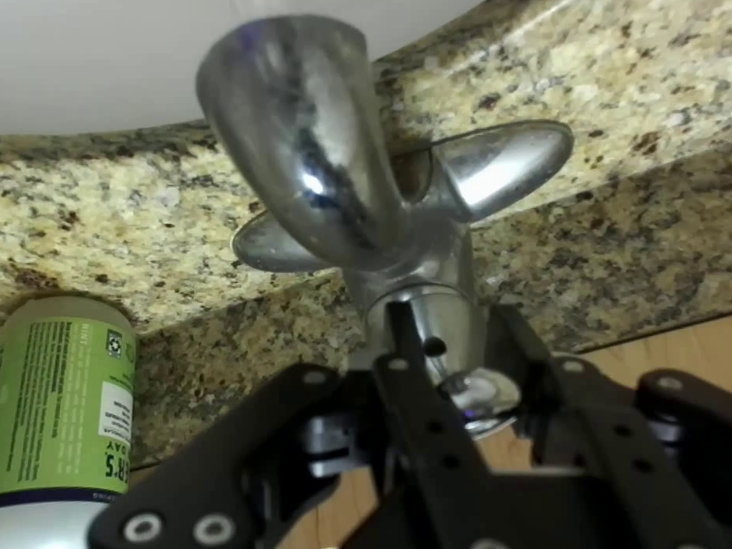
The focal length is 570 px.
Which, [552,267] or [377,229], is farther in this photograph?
[552,267]

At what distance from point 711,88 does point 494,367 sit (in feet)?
0.53

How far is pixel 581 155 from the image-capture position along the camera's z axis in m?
0.26

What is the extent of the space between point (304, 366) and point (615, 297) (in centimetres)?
18.3

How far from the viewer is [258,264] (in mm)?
293

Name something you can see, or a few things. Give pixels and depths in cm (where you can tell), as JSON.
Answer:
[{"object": "faucet handle", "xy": [479, 394]}, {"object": "green-labelled bottle", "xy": [53, 414], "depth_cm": 26.4}]

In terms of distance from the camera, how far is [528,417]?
14.1 centimetres

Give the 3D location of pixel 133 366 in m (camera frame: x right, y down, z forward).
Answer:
(-0.129, 0.051, 0.315)

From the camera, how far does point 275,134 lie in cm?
13.6

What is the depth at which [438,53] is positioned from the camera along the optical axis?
210mm

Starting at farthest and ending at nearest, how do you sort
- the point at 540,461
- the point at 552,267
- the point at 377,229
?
the point at 552,267 → the point at 377,229 → the point at 540,461

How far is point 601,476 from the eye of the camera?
9.1cm

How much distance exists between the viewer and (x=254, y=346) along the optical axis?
0.32m

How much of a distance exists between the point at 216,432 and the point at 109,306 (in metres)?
0.24

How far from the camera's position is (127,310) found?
329 mm

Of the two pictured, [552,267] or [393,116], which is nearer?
[393,116]

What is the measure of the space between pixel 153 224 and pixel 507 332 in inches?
7.06

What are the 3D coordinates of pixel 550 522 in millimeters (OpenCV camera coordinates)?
(27, 37, 86)
